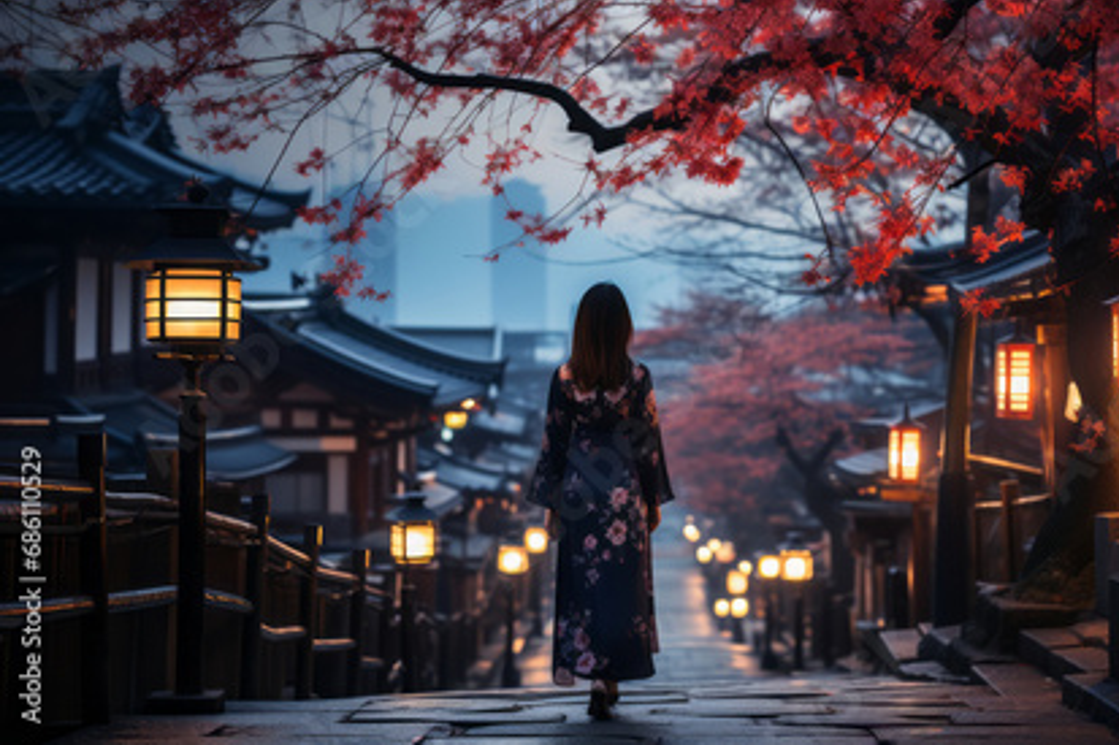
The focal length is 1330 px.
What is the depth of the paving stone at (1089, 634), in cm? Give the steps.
Edge pixels: (1069, 627), (1109, 627)
Real size ≈ 30.3 cm
Size in pixels = 1109 − 1069 = 40 px
Distance = focal length × real size / size in pixels = 1330 × 30.3 / 40 = 1007.5 cm
